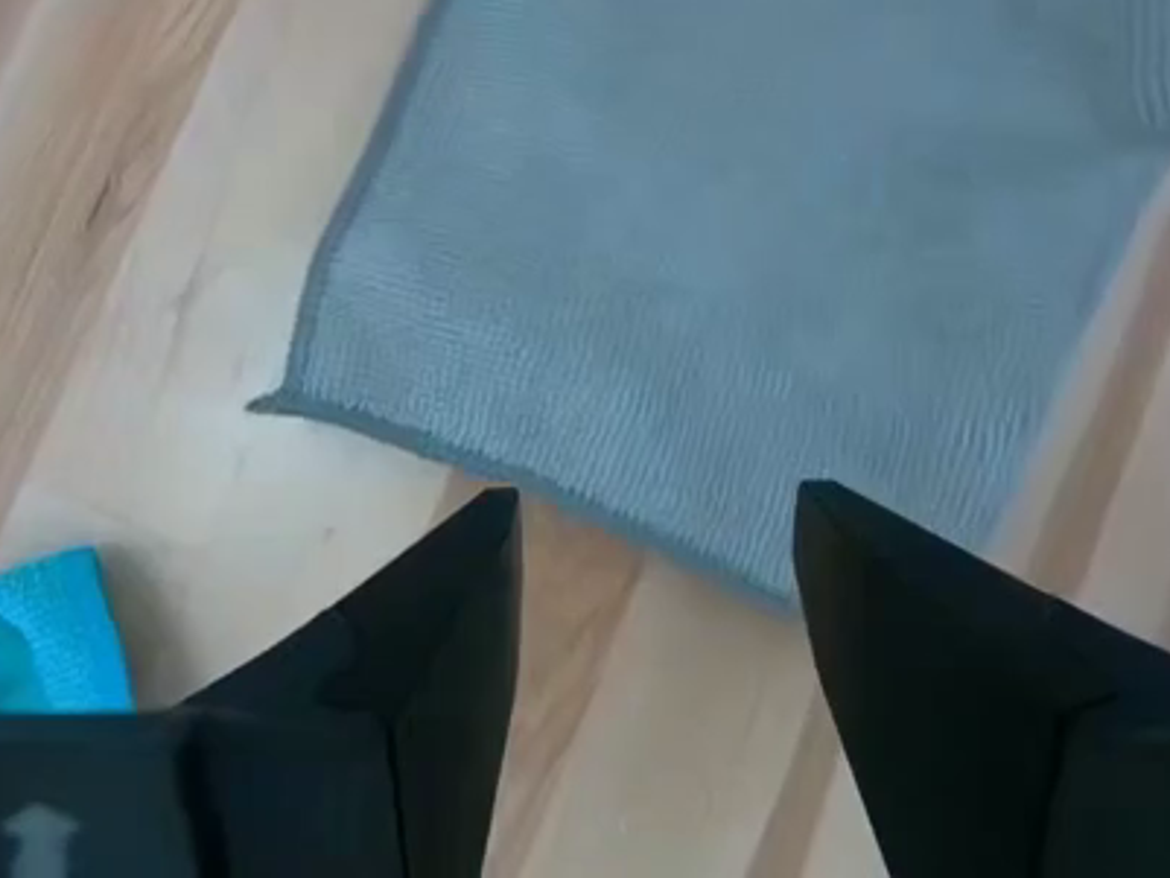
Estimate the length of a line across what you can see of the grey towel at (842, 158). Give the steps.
Actual span ≈ 16.1 cm
Edges: (433, 7), (1117, 260)
Span in pixels = √((1117 - 433)² + (260 - 7)²) = 729 px
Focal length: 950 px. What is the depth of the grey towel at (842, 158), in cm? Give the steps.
Depth = focal length · actual span / span in pixels = 950 · 16.1 / 729 = 21.0 cm
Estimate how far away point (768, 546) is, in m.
0.201
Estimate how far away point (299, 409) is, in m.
0.206
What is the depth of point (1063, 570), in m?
0.199
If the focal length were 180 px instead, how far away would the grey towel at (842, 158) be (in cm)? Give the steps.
Depth = focal length · actual span / span in pixels = 180 · 16.1 / 729 = 4.0 cm
